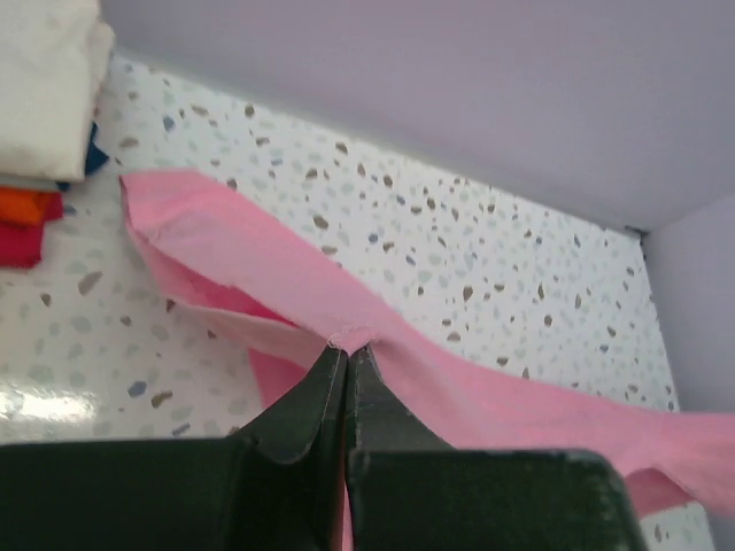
Seen from the camera, of the spot at [714, 55] and the spot at [640, 140] the further one is the spot at [640, 140].
In camera coordinates, the spot at [538, 315] has a depth of 645 millimeters.
Between the spot at [399, 22] and the spot at [544, 303], the greater distance from the camera belongs to the spot at [544, 303].
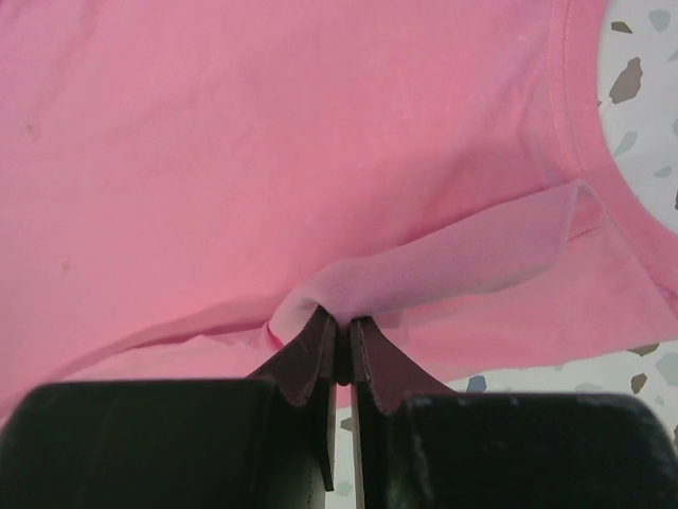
Seen from the camera, of the spot at [645, 145] and the spot at [47, 228] the further one is the spot at [47, 228].
In camera coordinates, the spot at [236, 366] has a depth of 281 millimeters.
